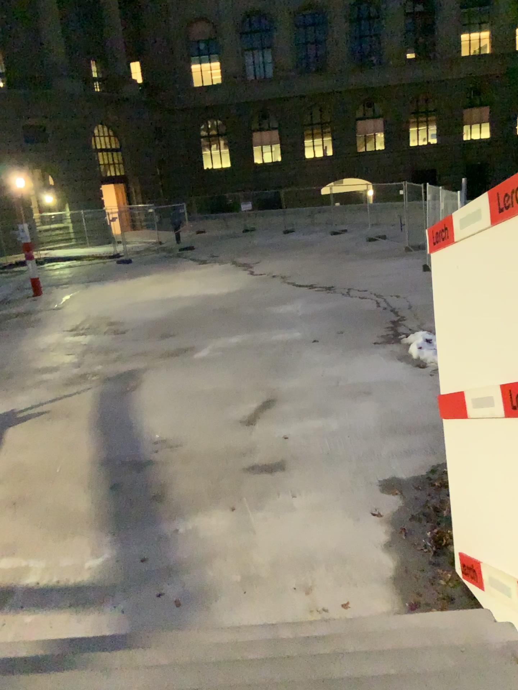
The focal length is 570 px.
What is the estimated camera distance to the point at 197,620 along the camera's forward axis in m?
3.20

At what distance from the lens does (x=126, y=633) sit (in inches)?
119

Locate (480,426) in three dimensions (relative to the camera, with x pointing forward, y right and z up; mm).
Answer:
(2893, 1119, -445)

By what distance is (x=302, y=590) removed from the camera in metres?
3.54

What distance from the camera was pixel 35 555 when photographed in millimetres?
4121

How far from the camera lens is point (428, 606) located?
3166 mm

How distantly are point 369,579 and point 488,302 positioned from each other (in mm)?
1910

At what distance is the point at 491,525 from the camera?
2906 mm

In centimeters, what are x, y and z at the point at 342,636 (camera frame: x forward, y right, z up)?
(274, 40, -142)

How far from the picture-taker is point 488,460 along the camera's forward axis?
288cm

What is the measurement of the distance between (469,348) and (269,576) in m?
2.00

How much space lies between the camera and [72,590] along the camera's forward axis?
12.3ft

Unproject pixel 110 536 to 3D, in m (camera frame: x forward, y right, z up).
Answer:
(4.32, -1.11, -1.50)

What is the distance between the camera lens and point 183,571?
3.89m
